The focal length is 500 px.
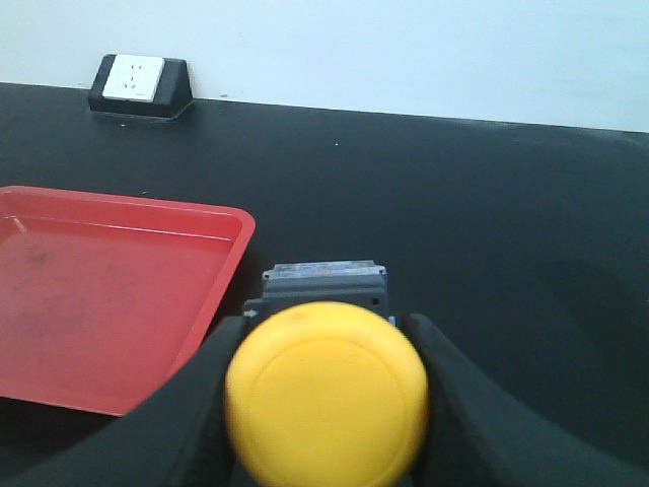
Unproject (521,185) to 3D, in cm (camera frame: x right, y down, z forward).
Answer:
(26.4, -5.6, 66.6)

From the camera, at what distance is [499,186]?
66.6cm

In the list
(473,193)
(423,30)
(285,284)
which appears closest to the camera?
(285,284)

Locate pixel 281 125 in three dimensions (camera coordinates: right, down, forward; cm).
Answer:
(-6.6, -16.6, 81.2)

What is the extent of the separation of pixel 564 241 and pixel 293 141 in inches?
15.83

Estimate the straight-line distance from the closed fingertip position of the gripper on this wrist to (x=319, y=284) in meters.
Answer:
0.02

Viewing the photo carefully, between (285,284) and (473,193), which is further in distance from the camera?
(473,193)

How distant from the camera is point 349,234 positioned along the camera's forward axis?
0.58 metres

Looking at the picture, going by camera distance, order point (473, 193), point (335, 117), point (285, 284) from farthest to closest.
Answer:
1. point (335, 117)
2. point (473, 193)
3. point (285, 284)

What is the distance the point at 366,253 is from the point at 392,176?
17.4cm

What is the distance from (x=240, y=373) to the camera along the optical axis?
0.296ft

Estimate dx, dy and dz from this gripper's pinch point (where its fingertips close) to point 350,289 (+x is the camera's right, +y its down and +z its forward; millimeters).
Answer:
(8, -13, 17)

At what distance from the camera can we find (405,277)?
0.52m

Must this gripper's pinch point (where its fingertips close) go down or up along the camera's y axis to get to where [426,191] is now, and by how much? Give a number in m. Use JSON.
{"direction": "up", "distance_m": 0.078}

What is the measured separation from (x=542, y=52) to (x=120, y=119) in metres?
0.67

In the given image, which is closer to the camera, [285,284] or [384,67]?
[285,284]

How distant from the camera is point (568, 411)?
1.299 feet

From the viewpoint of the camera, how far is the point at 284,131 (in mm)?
792

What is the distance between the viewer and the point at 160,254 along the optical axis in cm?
54.4

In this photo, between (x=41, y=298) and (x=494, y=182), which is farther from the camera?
(x=494, y=182)

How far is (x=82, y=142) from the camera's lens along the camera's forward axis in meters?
0.76

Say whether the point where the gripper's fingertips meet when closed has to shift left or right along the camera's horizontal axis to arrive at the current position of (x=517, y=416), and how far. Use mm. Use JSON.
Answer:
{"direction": "right", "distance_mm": 30}

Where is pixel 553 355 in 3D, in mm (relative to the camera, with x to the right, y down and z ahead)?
(202, 112, 440)

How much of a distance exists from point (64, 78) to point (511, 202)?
80.9 cm

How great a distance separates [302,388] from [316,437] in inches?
0.46

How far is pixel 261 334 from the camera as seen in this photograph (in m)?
0.10

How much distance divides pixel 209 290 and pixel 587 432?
347 mm
